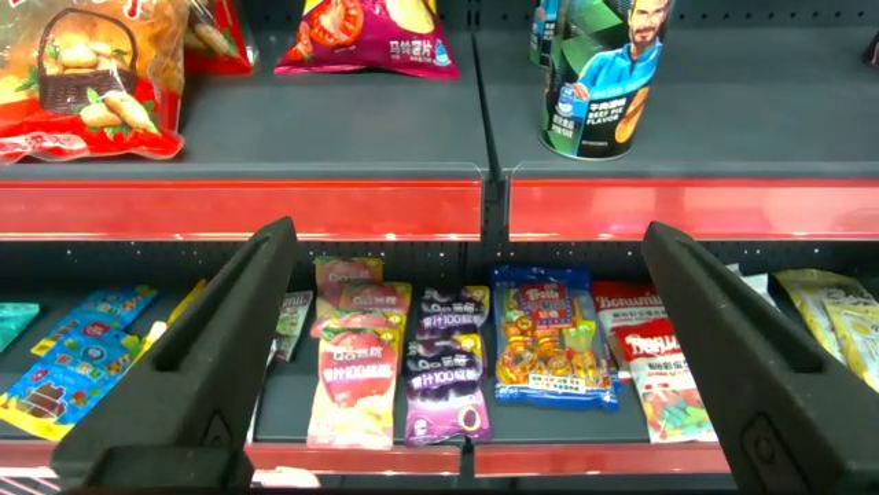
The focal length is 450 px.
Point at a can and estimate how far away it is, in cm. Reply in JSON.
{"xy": [606, 55], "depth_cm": 26.3}
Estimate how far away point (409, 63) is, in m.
0.404
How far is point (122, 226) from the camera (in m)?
0.314
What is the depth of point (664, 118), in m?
0.352
